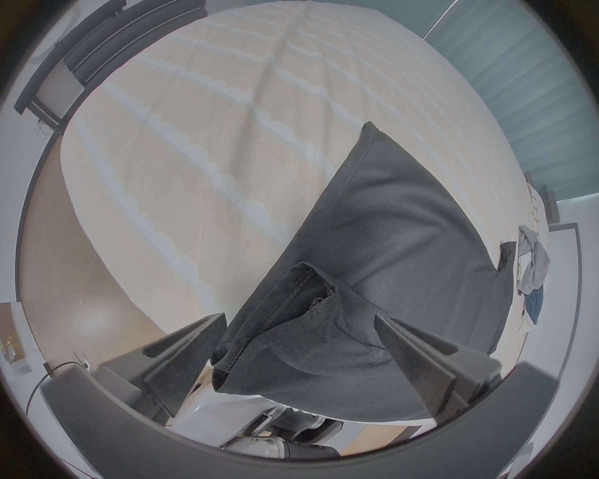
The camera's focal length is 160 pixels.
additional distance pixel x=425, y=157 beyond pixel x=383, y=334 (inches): 3.6
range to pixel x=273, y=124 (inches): 5.4
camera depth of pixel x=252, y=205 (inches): 5.1
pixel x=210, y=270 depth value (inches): 4.6
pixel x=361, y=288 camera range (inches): 5.3
